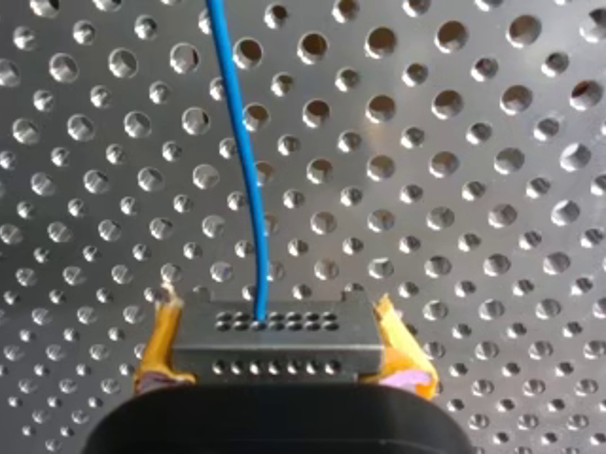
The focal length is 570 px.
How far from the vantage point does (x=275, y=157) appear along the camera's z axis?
19.3 centimetres

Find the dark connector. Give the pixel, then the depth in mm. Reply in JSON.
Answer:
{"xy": [277, 331], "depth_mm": 115}

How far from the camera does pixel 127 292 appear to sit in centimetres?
22.5

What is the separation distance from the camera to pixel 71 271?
0.732 feet

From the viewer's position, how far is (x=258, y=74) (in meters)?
0.179

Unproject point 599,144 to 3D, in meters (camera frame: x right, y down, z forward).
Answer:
(0.092, -0.026, 0.186)

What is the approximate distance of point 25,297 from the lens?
22.9 centimetres

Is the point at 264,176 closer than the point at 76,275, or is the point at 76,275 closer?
the point at 264,176

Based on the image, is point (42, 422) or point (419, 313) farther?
point (42, 422)

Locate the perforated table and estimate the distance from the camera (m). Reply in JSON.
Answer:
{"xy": [478, 190], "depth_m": 0.197}

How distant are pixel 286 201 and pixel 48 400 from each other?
15.6 centimetres

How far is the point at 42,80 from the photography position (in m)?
0.183

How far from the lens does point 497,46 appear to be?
17.2 centimetres

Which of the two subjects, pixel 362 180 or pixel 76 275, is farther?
pixel 76 275

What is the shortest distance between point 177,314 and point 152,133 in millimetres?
86

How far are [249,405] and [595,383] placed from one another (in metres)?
0.204

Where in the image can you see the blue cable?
[243,159]

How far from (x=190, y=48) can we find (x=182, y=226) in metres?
0.064

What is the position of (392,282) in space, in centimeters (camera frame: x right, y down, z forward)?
(3.4, 2.1, 21.6)

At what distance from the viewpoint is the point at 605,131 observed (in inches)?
7.26
